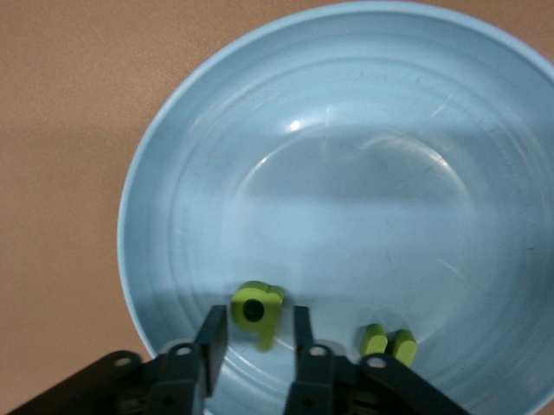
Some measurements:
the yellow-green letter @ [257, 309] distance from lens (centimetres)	16.1
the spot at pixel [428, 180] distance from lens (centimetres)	14.5
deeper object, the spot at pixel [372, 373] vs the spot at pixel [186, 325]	spot at pixel [186, 325]
